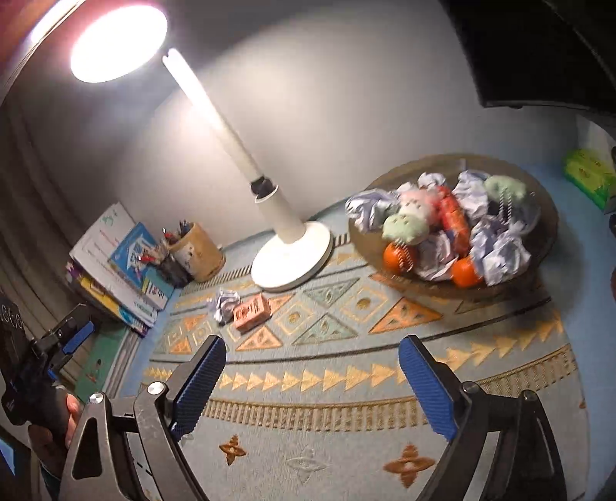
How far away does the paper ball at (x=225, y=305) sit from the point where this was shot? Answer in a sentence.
The distance between the lens and the paper ball at (x=225, y=305) is 36.5 centimetres.

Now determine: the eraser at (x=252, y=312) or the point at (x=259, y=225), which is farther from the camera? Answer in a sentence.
Between the eraser at (x=252, y=312) and the point at (x=259, y=225), the one lying at greater depth is the point at (x=259, y=225).

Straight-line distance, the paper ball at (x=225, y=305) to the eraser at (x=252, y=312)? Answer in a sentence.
From the paper ball at (x=225, y=305) to the eraser at (x=252, y=312) it is 5.5 centimetres.

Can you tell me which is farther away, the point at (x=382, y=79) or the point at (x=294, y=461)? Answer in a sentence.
Out of the point at (x=382, y=79) and the point at (x=294, y=461), the one further from the camera is the point at (x=382, y=79).

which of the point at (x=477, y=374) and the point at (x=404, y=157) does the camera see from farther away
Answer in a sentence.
Of the point at (x=477, y=374) and the point at (x=404, y=157), the one farther from the camera is the point at (x=404, y=157).

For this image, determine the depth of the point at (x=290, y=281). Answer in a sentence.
From the lens, the point at (x=290, y=281) is about 35.9 centimetres away.

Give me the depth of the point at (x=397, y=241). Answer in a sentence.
Seen from the camera, the point at (x=397, y=241) lies at a depth of 23.5 centimetres.

